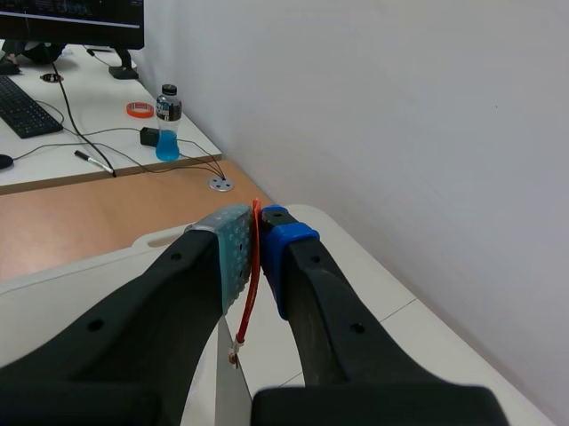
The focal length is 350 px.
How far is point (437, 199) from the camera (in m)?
0.62
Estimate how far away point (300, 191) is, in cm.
91.2
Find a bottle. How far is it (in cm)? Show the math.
Pixel: (169, 106)
Opposite edges: (168, 161), (169, 84)
Apparent span = sqrt((169 - 168)^2 + (161 - 84)^2) = 77 px
Real span ≈ 22.4 cm
Distance from the camera = focal length * real span / apparent span = 350 * 22.4 / 77 = 101.8 cm
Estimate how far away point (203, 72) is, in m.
1.14
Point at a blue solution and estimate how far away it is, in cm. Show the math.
Pixel: (166, 148)
Opposite edges: (167, 130), (167, 161)
Apparent span = 161 - 130 = 31 px
Real span ≈ 8.9 cm
Distance from the camera = focal length * real span / apparent span = 350 * 8.9 / 31 = 100.5 cm
